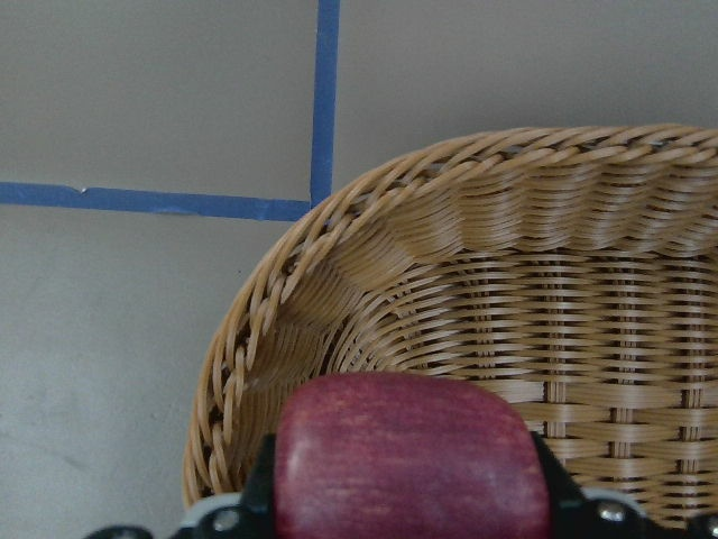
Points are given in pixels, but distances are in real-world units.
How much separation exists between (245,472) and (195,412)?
33 millimetres

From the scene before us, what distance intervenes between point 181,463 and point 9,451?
0.079 meters

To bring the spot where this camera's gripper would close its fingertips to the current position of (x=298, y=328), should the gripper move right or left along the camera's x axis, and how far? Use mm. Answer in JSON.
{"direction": "left", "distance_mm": 36}

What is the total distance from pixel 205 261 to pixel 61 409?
0.315 feet

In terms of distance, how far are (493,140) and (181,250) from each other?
14.6 cm

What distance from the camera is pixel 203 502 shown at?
0.116 metres

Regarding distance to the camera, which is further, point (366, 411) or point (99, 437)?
point (99, 437)

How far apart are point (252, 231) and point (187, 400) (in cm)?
8.4

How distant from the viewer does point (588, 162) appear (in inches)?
7.32

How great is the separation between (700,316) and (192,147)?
24.2cm

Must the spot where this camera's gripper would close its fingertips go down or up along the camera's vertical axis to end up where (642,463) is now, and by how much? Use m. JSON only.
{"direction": "down", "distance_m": 0.028}

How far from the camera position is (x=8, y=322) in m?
0.237

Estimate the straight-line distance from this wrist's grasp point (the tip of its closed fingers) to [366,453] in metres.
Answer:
0.032

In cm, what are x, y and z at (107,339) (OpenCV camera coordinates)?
(-11.7, 3.2, 24.0)

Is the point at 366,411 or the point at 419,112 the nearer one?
the point at 366,411

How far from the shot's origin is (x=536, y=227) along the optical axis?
0.220 meters

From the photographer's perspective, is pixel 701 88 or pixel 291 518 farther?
pixel 701 88

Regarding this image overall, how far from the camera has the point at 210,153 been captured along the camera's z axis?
0.781ft

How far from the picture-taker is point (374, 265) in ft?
0.690

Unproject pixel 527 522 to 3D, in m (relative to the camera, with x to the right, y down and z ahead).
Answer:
(0.040, 0.060, 0.124)

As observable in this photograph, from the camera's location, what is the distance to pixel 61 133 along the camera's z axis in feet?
0.769

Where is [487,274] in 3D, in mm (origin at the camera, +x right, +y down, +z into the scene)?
(55, 2, 228)

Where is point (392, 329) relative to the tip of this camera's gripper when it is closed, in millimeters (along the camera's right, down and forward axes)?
(2, -31, 70)

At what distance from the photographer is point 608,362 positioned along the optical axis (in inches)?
9.11

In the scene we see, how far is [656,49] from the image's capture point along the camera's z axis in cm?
24.7
